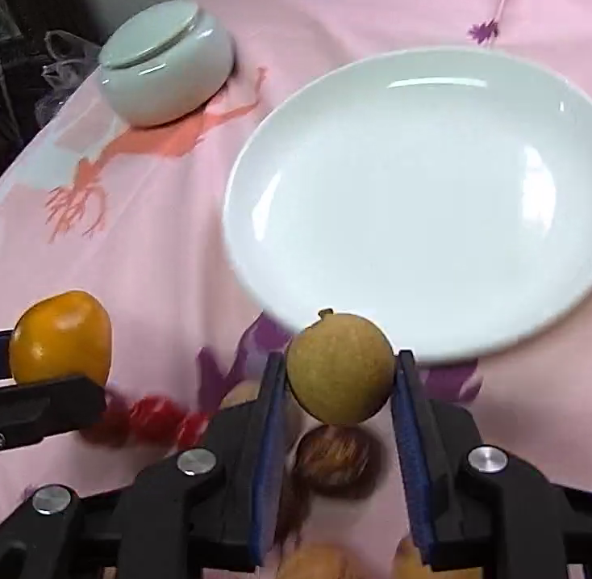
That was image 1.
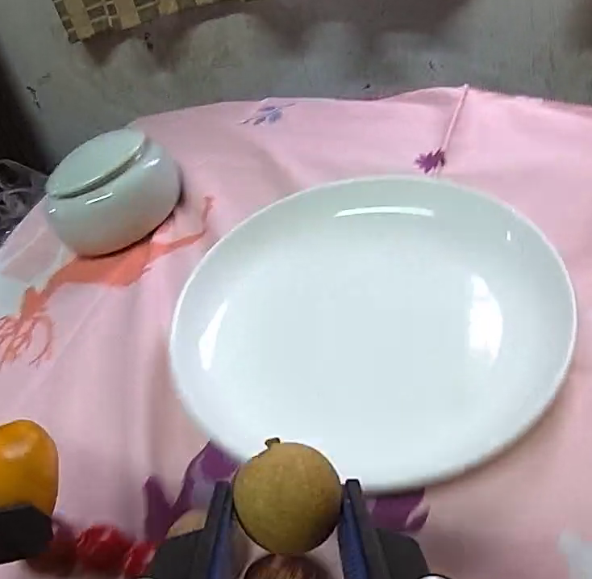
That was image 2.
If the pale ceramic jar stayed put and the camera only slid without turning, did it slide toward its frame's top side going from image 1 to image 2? yes
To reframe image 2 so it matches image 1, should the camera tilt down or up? down
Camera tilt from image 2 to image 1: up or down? down
